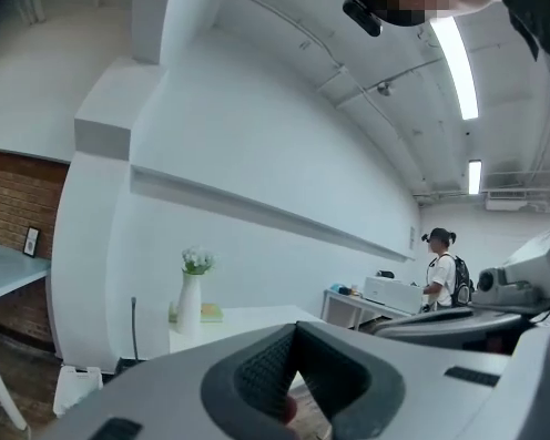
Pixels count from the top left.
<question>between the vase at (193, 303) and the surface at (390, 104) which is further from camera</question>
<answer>The surface at (390, 104) sits farther back.</answer>
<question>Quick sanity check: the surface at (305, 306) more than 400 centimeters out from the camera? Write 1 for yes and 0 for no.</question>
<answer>0</answer>
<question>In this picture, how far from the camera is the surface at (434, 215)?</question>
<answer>Roughly 343 centimeters.</answer>
